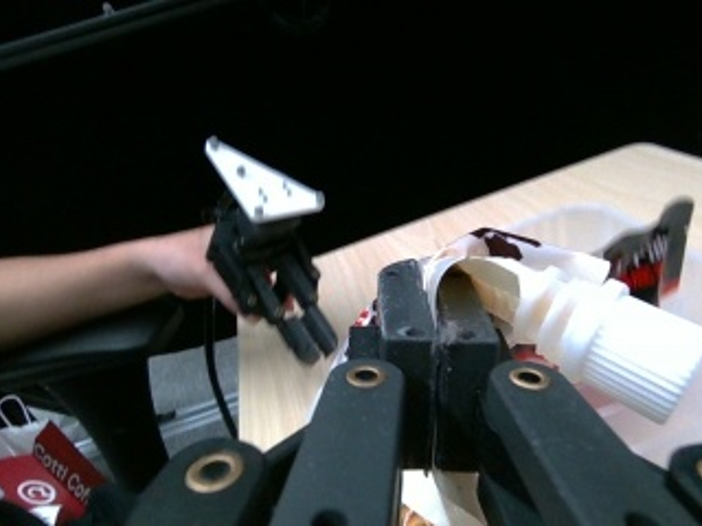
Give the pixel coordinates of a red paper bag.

x=51, y=465

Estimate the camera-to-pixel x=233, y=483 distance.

5.3 centimeters

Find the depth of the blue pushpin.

no blue pushpin in view

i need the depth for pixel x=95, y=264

45.8 centimeters

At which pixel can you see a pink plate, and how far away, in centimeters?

not in the image

